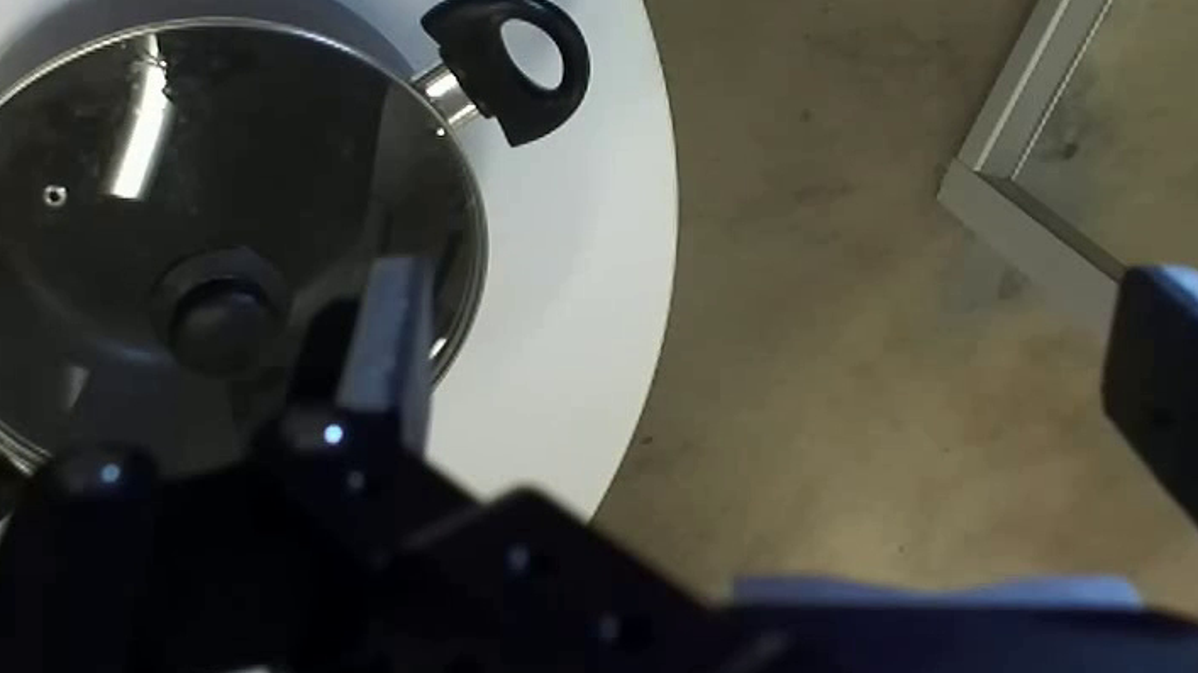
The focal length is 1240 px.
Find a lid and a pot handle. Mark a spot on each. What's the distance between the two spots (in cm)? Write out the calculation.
Lid: pixel (180, 190), depth ≈ 52.3 cm
Pot handle: pixel (466, 21), depth ≈ 53.4 cm
Gap in the image plane ≈ 14.0 cm
Depth gap = 53.4 - 52.3 = 1.1 cm
Straight-line distance = sqrt(gap in the image plane^2 + depth gap^2) = sqrt(14.0^2 + 1.1^2) = 14.0 cm
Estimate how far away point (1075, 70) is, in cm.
172.7
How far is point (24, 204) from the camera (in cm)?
50.7
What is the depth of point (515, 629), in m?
0.09
